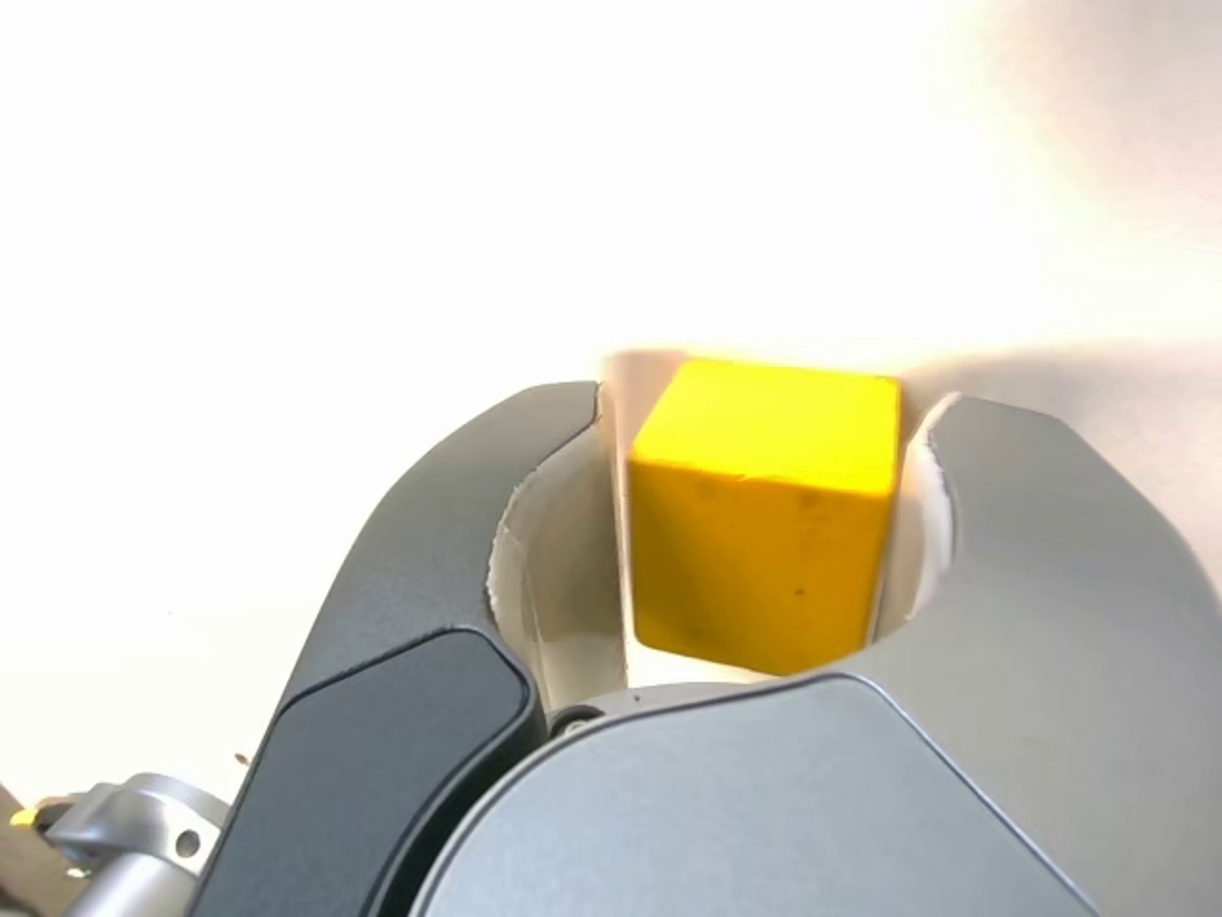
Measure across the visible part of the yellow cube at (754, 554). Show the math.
Real size ≈ 5.4 cm
Edge pixels: (743, 668), (774, 365)
Size in the image = √((774 - 743)² + (668 - 365)²) = 305 px
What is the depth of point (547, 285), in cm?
15.1
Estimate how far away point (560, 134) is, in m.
0.133
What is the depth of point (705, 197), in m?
0.129
